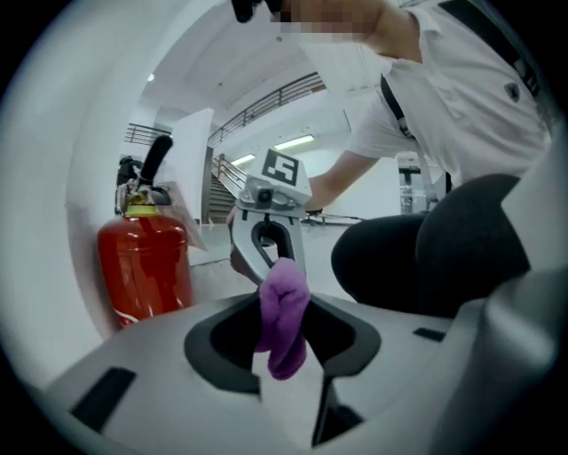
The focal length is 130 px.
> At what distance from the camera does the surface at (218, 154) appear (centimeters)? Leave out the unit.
377.4
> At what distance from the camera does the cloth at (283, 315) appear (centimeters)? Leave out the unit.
9.3
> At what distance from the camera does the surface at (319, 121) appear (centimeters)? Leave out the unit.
266.5
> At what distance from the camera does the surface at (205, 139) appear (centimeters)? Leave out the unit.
179.7
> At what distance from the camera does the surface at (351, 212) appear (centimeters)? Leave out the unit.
321.6
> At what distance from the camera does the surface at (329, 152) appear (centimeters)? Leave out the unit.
322.9
